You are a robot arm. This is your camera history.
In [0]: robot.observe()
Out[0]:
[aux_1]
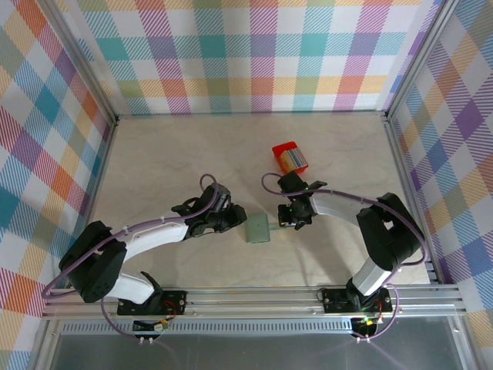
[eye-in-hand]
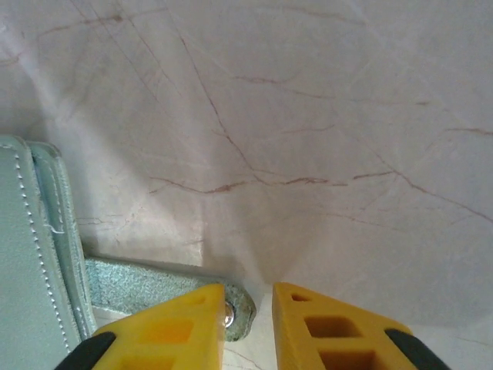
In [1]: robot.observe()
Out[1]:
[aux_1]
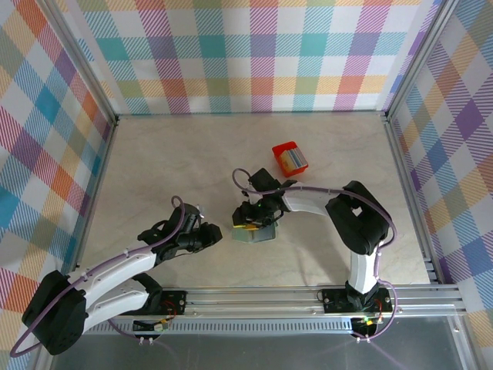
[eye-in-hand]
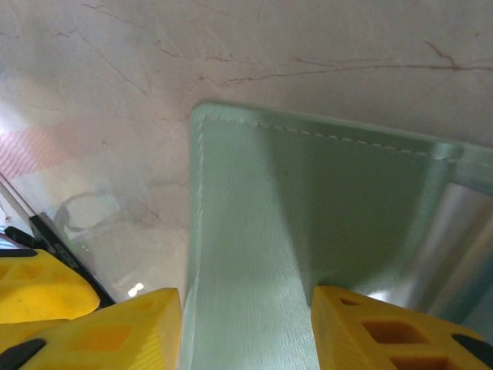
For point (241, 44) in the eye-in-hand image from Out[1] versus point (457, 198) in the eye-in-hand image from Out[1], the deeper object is point (241, 44) in the eye-in-hand image from Out[1].
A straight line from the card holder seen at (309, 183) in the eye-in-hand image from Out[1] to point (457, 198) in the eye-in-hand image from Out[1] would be 3.6 centimetres long.
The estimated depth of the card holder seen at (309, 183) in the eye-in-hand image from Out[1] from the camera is 9.4 centimetres.
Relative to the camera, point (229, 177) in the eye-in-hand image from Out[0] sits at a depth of 8.8 centimetres.
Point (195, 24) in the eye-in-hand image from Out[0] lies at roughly 7.6 centimetres from the camera.
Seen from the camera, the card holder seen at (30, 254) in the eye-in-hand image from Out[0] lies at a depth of 9.5 centimetres.
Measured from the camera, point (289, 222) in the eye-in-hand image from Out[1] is 10.3 centimetres away.
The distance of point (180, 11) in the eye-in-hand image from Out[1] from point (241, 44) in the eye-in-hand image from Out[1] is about 2.8 centimetres.
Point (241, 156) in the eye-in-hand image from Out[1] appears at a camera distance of 10.8 centimetres.
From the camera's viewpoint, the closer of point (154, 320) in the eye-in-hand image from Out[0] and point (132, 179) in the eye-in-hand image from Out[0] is point (154, 320) in the eye-in-hand image from Out[0].
